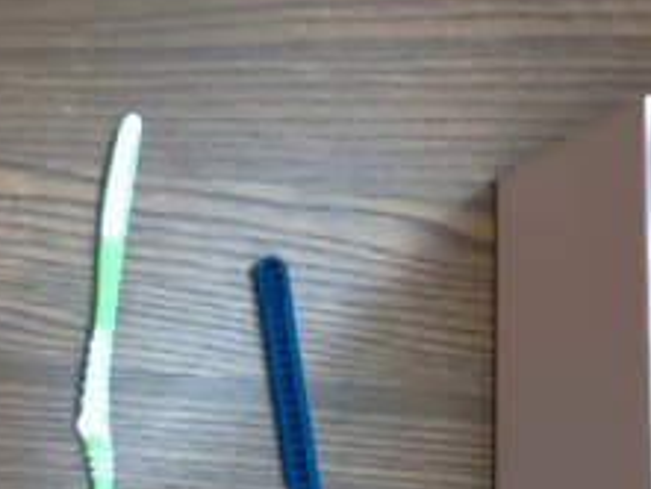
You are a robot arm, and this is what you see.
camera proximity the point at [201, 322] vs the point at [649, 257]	point at [649, 257]
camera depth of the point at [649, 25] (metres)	0.427
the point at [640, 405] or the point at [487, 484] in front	point at [640, 405]
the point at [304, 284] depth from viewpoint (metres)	0.360
